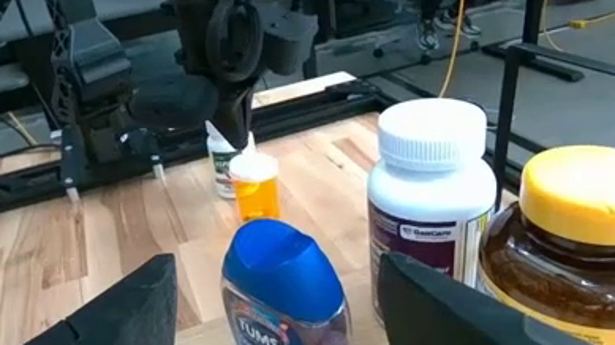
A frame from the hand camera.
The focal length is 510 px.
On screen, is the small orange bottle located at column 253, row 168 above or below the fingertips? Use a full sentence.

The small orange bottle located at column 253, row 168 appears above the fingertips in the 2D image.

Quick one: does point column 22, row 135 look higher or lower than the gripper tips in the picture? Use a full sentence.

In the picture, point column 22, row 135 appears higher than the gripper tips.

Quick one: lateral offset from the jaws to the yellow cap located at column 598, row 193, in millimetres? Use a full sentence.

Lining my fingers up with the yellow cap located at column 598, row 193 takes a sideways move of 108 mm to the right.

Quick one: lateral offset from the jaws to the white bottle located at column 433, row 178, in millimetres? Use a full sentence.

Lining my fingers up with the white bottle located at column 433, row 178 takes a sideways move of 82 mm to the right.

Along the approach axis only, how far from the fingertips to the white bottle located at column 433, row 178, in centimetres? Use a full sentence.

Only counting the approach direction, the white bottle located at column 433, row 178 is forward of the fingertip plane by 13.3 cm.

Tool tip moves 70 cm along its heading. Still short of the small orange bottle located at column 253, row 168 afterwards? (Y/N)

N.

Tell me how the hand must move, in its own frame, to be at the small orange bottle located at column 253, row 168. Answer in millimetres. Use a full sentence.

The hand-frame displacement from the fingertips to the small orange bottle located at column 253, row 168 is 3 mm to the right, 96 mm down and 356 mm forward.

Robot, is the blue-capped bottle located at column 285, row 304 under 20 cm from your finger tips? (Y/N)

Y.

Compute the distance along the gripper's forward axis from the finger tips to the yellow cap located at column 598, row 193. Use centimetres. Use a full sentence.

Counting only the direction the gripper points, the yellow cap located at column 598, row 193 is ahead of the jaw tips by 6.1 cm.

